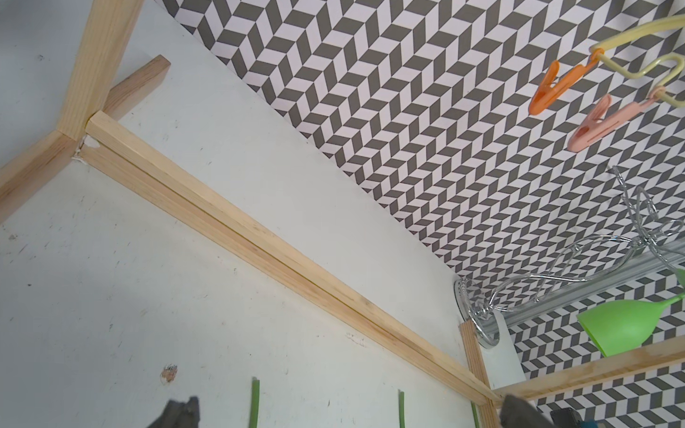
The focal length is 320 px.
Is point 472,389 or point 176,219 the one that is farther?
point 472,389

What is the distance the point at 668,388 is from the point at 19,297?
0.958 metres

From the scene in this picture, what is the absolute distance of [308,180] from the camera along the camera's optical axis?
18.79 inches

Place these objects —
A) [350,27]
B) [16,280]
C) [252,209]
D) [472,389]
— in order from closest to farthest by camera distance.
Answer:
[16,280]
[252,209]
[350,27]
[472,389]

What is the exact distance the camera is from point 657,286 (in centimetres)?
70.2

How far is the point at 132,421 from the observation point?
18.7cm

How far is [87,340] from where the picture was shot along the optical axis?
0.193 meters

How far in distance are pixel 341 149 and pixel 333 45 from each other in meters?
0.154

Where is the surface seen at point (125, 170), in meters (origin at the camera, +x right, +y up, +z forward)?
(-0.167, 0.030, 0.238)

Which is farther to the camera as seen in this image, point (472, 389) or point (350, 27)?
point (472, 389)

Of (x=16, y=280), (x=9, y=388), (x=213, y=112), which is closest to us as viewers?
(x=9, y=388)

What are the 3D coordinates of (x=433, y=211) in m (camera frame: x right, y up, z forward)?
(0.181, 0.003, 0.641)

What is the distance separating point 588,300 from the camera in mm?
779

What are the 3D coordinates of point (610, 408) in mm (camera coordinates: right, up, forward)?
(549, -375, 653)

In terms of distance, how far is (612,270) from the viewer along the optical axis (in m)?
0.741

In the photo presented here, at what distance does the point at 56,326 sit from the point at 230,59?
0.383 metres

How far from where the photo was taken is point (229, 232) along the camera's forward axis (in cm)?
28.0

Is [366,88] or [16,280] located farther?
[366,88]

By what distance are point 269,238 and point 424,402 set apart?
0.304m

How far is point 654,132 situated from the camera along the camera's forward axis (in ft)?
1.740

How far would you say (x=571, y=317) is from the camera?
78.5 cm

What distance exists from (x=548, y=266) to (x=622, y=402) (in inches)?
11.08

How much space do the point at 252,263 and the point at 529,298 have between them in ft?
2.551
